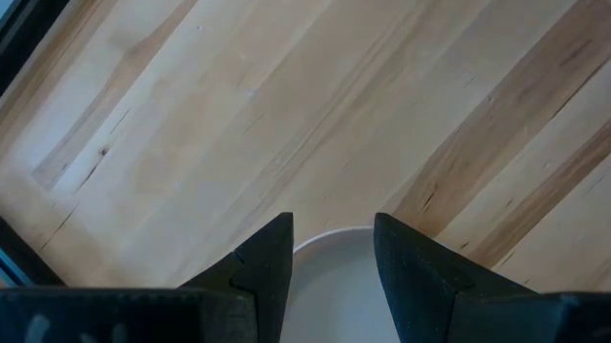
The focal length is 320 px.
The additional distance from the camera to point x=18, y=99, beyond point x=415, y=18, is 0.053 metres.
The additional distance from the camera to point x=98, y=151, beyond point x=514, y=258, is 0.050 metres.
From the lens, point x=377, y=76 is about 0.239 metres away.
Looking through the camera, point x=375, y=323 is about 0.242 metres away.
